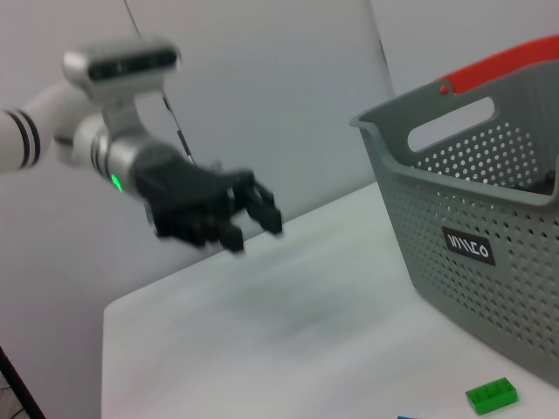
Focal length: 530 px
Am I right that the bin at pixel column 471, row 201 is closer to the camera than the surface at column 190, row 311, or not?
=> Yep
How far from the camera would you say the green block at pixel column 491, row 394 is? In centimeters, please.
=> 38.5 cm
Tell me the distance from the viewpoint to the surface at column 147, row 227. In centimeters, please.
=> 88.2 cm
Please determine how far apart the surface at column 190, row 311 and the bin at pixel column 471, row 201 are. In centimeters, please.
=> 46.0 cm
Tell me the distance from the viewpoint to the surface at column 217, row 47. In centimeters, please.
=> 85.9 cm
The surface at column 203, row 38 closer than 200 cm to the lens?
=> Yep
